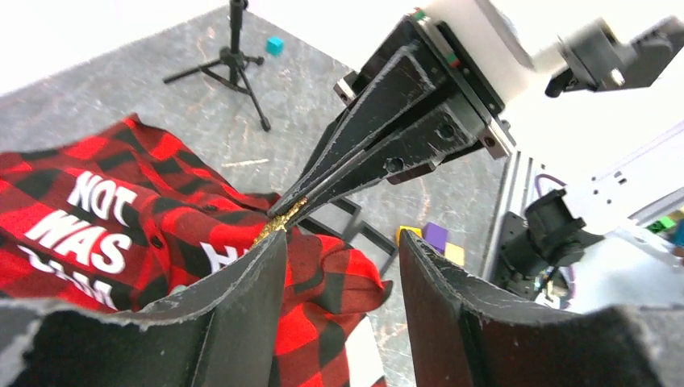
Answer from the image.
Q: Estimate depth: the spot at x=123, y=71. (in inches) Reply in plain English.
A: Estimated at 22.1 inches.
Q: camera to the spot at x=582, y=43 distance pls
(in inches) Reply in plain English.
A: About 4.0 inches from the camera.
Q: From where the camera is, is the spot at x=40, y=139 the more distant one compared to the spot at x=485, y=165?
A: no
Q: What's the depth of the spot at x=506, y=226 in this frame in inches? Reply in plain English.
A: Looks like 23.4 inches.
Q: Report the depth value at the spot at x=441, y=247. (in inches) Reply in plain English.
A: The depth is 19.7 inches.
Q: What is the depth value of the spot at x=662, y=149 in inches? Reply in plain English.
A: Depth: 14.4 inches.
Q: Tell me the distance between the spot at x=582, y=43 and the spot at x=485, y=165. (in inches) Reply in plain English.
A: 25.1 inches or so.
